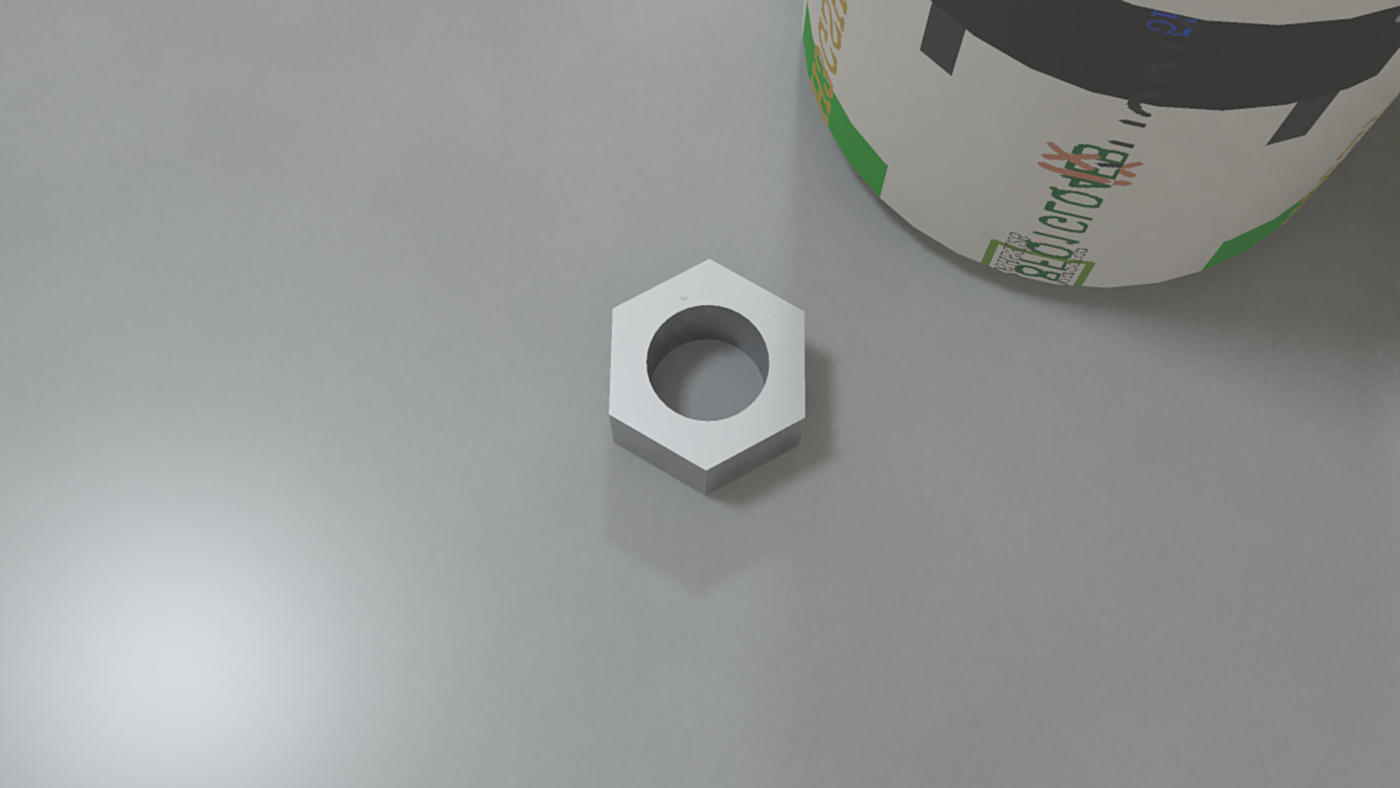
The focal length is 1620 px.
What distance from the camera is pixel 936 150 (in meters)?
0.206

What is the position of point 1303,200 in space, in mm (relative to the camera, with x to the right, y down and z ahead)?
(82, -26, 221)

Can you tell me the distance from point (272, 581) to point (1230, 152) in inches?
5.28

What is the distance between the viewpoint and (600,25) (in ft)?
0.803

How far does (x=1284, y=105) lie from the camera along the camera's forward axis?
176mm

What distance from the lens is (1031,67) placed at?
0.177 metres

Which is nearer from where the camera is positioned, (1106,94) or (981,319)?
(1106,94)

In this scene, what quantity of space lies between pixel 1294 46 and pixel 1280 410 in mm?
76

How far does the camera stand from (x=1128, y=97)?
176mm

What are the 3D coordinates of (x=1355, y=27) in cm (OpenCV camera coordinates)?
(6.6, -3.7, 16.2)

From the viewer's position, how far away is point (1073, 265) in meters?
0.219

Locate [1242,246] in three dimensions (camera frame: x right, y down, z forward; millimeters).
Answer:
(75, -20, 224)

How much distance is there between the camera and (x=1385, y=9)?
6.29 inches

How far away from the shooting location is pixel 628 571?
0.718 feet

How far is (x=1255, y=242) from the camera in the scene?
22.5cm

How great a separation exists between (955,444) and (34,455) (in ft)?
0.419

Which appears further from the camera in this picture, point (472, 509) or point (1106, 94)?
point (472, 509)

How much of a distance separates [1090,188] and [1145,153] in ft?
0.038

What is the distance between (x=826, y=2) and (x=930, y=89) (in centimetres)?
2.5

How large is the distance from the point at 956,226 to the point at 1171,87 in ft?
0.169
